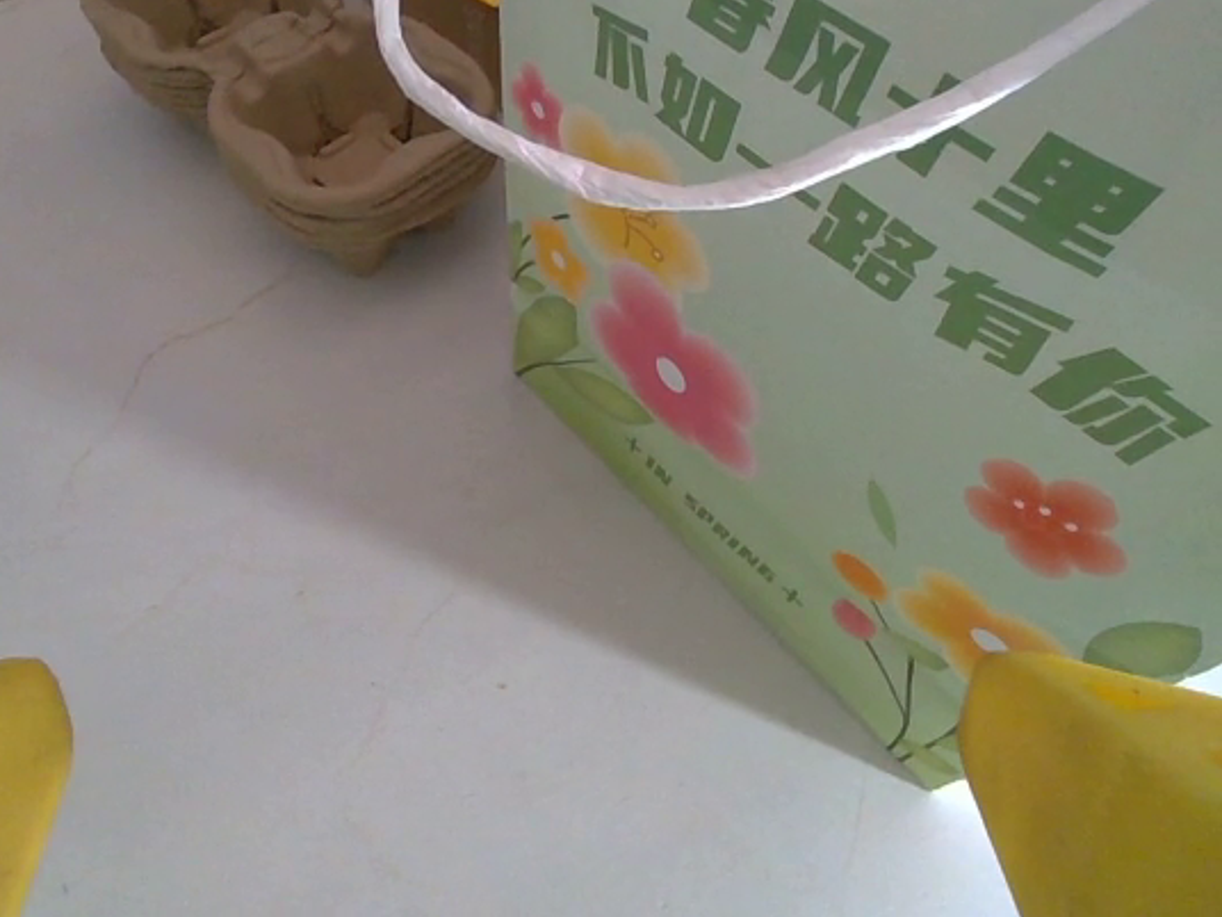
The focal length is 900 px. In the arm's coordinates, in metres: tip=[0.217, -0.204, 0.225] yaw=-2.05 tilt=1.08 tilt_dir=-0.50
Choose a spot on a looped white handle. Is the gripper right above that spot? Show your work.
Looped white handle: pixel (929, 119)
Spot straight below the gripper: (500, 905)
Offset right in the picture ≈ 0.048 m
Offset up in the picture ≈ 0.053 m
Picture right, in the arm's axes = (cos(yaw), sin(yaw)) = (cos(-2.05), sin(-2.05)) = (-0.461, -0.887)
Picture up, in the arm's axes = (-sin(yaw), cos(yaw)) = (0.887, -0.461)
Move = offset right * picture right + offset up * picture up = 0.048 * (-0.461, -0.887) + 0.053 * (0.887, -0.461) = (0.025, -0.067) m
Target = tip + move = (0.217, -0.204) + (0.025, -0.067) = (0.242, -0.271) m
Distance to move = sqrt(0.025^2 + (-0.067)^2) = 0.072 m
Lined up (within 0.02 m)? 0.072 >= 0.02, so no
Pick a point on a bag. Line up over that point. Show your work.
Bag: pixel (913, 393)
Spot straight below the gripper: (500, 905)
Offset right in the picture ≈ 0.084 m
Offset up in the picture ≈ 0.075 m
Picture right, in the arm's axes = (cos(yaw), sin(yaw)) = (cos(-2.05), sin(-2.05)) = (-0.461, -0.887)
Picture up, in the arm's axes = (-sin(yaw), cos(yaw)) = (0.887, -0.461)
Move = offset right * picture right + offset up * picture up = 0.084 * (-0.461, -0.887) + 0.075 * (0.887, -0.461) = (0.028, -0.109) m
Target = tip + move = (0.217, -0.204) + (0.028, -0.109) = (0.245, -0.313) m
Distance to move = sqrt(0.028^2 + (-0.109)^2) = 0.113 m
Lined up already (within 0.02 m)? 0.113 >= 0.02, so no
